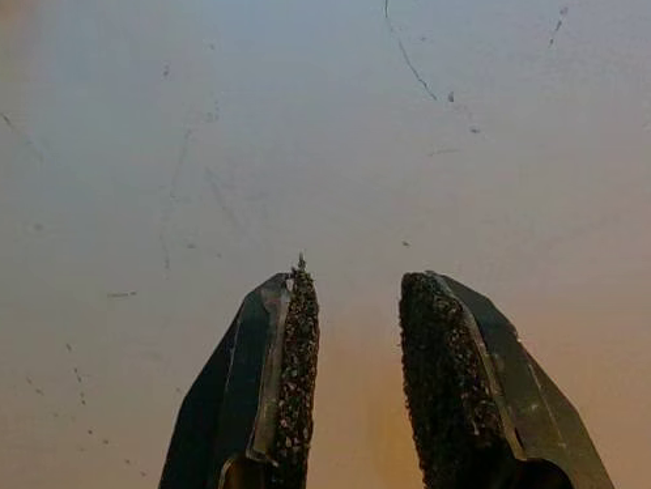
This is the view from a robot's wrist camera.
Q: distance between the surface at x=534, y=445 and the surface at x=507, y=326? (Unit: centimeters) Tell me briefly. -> Taking depth into account, the surface at x=534, y=445 and the surface at x=507, y=326 are 2.2 centimeters apart.
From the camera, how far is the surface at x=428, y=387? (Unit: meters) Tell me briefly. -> Along the camera's viewing axis, the surface at x=428, y=387 is 0.090 meters out.
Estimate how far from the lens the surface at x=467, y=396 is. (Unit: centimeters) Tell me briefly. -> The distance between the lens and the surface at x=467, y=396 is 7.4 centimeters.
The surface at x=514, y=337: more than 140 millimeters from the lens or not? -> no
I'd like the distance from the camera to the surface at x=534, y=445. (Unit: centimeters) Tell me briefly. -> The surface at x=534, y=445 has a depth from the camera of 6.8 centimeters.
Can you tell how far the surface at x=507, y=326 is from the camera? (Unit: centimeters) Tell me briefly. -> The distance between the lens and the surface at x=507, y=326 is 8.6 centimeters.
